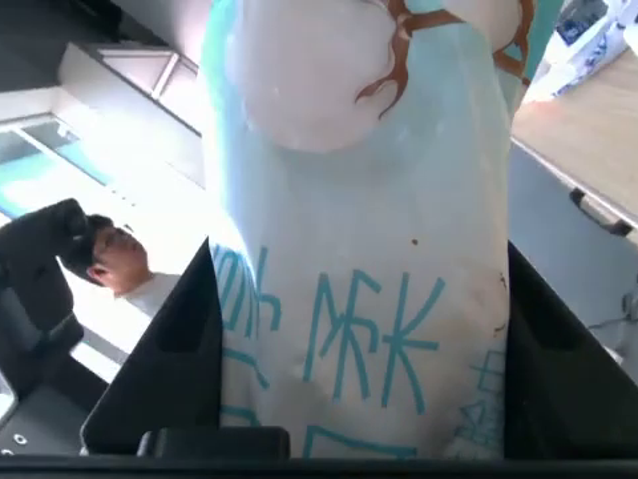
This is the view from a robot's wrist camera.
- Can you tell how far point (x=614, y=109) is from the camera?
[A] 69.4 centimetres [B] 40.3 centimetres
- B
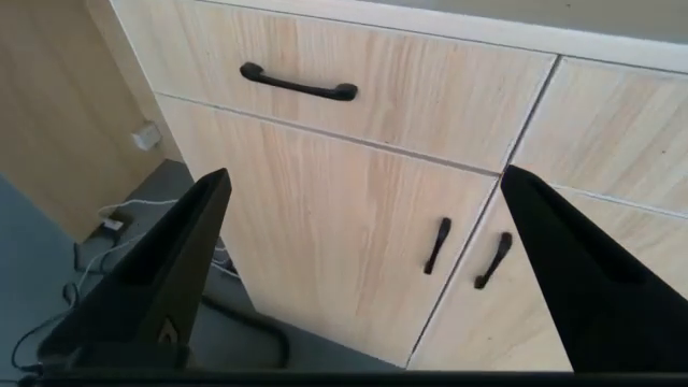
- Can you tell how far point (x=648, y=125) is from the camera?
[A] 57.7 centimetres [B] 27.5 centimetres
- B
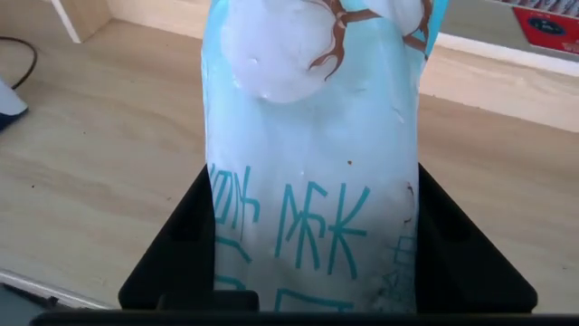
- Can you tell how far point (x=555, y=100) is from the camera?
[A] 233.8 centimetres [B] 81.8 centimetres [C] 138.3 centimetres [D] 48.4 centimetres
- D
